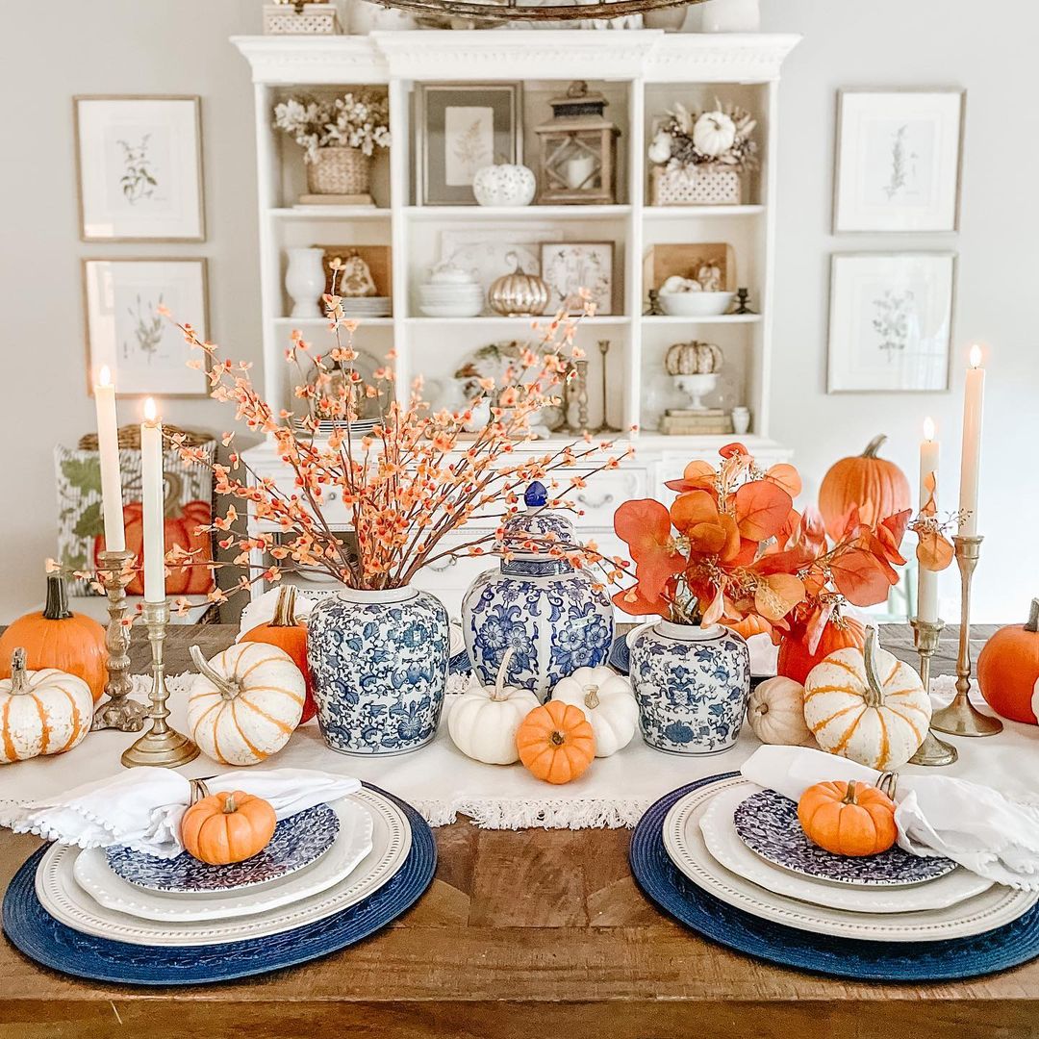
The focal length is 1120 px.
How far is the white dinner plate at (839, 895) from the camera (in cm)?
95.9
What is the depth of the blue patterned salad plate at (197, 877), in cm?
100.0
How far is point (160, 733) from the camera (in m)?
1.312
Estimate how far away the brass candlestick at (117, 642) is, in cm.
143.8
